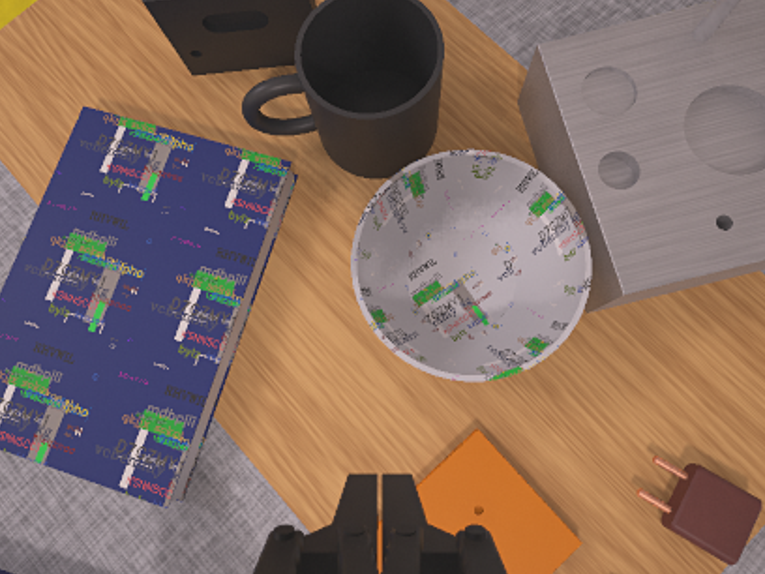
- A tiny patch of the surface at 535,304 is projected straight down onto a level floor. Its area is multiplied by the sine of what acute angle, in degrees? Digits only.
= 35
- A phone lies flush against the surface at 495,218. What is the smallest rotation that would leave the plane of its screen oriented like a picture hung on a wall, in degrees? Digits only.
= 37
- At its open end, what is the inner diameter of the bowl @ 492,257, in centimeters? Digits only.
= 11.2
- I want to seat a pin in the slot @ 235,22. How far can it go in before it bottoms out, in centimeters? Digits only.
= 0.5
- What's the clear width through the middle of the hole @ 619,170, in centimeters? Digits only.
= 2.0
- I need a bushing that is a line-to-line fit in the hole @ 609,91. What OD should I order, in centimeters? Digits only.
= 2.8
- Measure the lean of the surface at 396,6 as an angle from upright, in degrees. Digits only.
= 1
